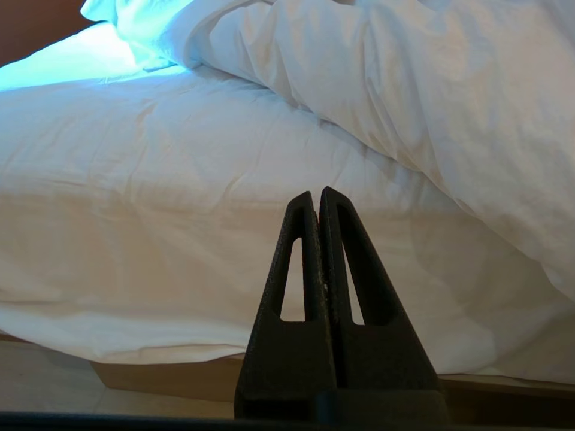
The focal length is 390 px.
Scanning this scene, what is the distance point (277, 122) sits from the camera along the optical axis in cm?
43.0

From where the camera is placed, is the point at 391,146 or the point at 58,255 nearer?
the point at 391,146

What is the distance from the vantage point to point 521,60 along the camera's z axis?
28.7cm

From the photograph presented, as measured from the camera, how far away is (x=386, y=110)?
1.100ft

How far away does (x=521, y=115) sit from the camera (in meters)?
0.268

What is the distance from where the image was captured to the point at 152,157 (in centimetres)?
41.3

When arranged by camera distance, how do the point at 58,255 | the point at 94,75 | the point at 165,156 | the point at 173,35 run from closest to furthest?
the point at 165,156, the point at 58,255, the point at 173,35, the point at 94,75

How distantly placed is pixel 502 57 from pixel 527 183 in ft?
0.316

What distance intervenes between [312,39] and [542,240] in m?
0.275

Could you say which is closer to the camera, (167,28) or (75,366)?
(167,28)

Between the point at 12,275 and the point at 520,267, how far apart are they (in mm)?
606

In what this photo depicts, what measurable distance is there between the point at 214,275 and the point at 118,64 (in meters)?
0.387

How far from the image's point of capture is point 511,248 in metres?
0.369

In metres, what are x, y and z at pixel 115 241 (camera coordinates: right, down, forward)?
(-0.196, 0.030, 0.442)

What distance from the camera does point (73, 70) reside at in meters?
0.589

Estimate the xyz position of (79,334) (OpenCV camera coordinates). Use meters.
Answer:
(-0.278, 0.160, 0.515)

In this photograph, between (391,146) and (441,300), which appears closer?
(391,146)

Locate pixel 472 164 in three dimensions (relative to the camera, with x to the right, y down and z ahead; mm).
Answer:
(136, -37, 287)

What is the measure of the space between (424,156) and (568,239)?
11.8cm

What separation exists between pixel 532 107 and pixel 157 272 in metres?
0.396

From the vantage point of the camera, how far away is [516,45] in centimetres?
29.6

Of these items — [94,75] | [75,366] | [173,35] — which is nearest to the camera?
[173,35]

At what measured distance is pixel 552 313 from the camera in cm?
39.7
